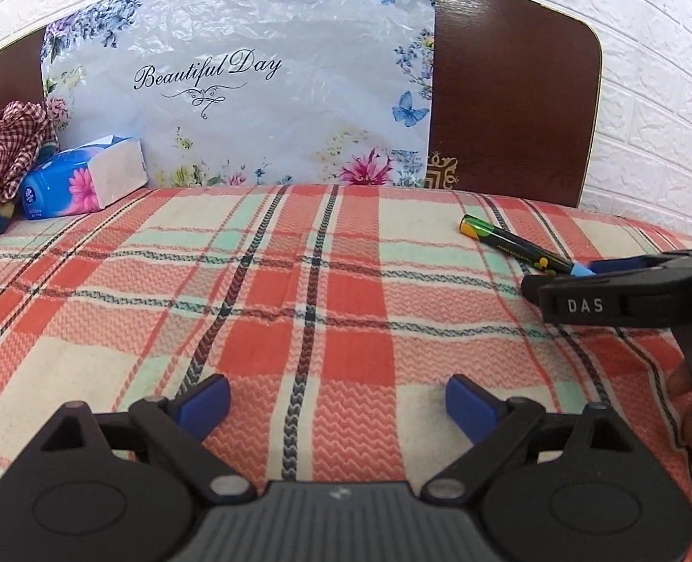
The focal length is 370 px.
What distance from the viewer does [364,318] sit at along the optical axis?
19.3 cm

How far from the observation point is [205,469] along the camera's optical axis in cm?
6.3

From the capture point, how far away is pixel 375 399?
147 millimetres

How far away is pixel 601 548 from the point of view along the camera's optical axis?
3.6 centimetres

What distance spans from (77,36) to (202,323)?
42.5cm

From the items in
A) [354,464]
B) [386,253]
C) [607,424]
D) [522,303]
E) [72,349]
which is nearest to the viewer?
[607,424]

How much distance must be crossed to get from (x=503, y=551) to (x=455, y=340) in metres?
0.145

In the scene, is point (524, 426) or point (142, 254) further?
point (142, 254)

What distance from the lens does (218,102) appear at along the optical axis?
13.49 inches

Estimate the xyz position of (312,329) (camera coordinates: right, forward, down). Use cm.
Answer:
(-1.7, 18.1, 2.4)

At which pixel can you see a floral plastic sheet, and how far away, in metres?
(239, 90), 0.336 metres

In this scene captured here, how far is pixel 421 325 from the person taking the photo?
19.2 cm

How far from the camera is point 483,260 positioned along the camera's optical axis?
0.834ft

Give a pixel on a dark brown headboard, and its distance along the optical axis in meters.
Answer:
(514, 99), 0.335 meters

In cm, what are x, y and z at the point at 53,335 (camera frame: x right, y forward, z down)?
(-16.8, 15.9, 3.0)

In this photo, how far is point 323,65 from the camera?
32.5cm

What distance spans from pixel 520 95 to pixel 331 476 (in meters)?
0.400

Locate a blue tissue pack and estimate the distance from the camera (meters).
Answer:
(87, 178), 0.286 meters

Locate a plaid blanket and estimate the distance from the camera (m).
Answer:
(328, 281), 0.218 m

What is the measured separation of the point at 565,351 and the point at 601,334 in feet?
0.138

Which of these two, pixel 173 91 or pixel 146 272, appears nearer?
pixel 146 272
